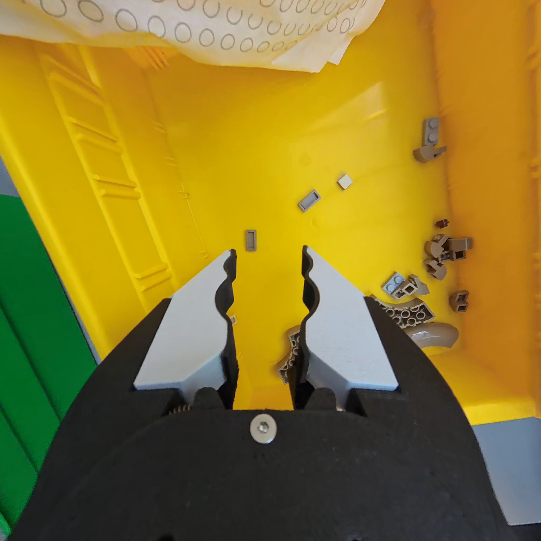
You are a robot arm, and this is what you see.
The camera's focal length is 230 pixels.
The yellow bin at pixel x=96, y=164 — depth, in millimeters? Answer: Around 102 mm.
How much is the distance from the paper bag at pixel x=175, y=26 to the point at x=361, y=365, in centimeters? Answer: Approximately 12.7 cm.
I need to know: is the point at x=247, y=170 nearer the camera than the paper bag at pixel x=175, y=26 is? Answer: no
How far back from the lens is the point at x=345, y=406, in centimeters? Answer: Approximately 6.5 cm.
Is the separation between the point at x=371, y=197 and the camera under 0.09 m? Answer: no
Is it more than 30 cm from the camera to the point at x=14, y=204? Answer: no
